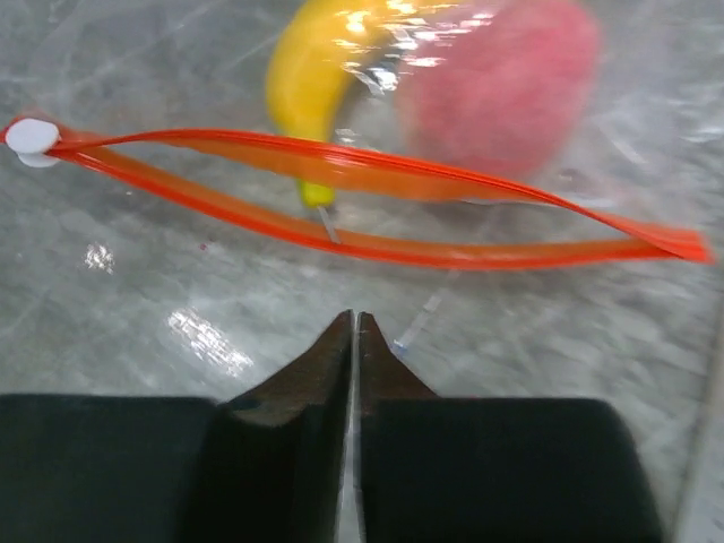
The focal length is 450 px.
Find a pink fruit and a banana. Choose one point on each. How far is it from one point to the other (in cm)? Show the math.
Pink fruit: at (498, 79), depth ≈ 21.0 cm
Banana: at (322, 68), depth ≈ 18.4 cm
Gap across the image ≈ 8.1 cm
Depth gap = 21.0 − 18.4 = 2.6 cm
Total distance = √(gap across the image² + depth gap²) = √(8.1² + 2.6²) = 8.5 cm
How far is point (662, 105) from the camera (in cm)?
22.1
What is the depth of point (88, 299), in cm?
19.4
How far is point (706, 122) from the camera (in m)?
0.222
